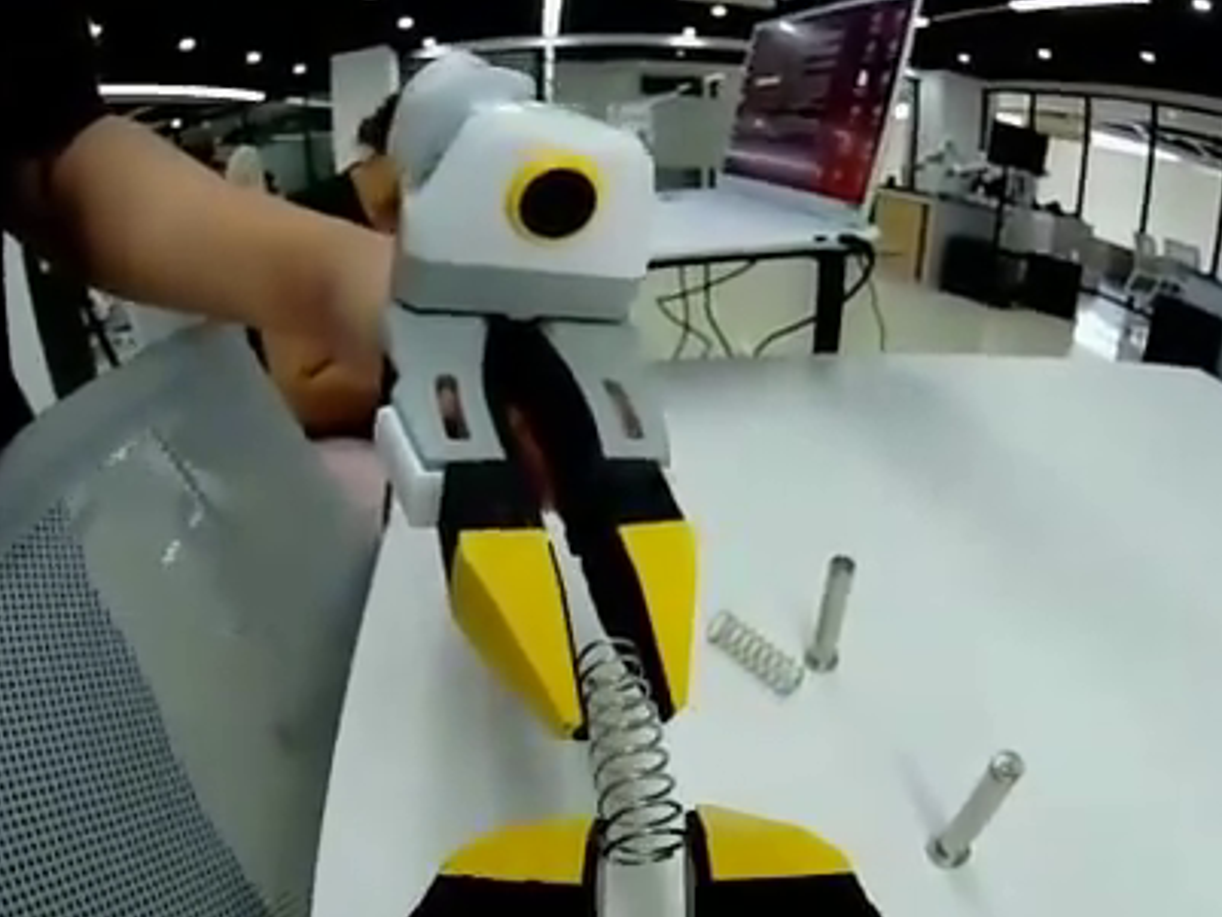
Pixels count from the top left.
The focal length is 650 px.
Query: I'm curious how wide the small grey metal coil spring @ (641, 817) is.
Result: 1.5 cm
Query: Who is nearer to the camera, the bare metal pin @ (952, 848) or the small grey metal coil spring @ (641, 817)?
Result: the small grey metal coil spring
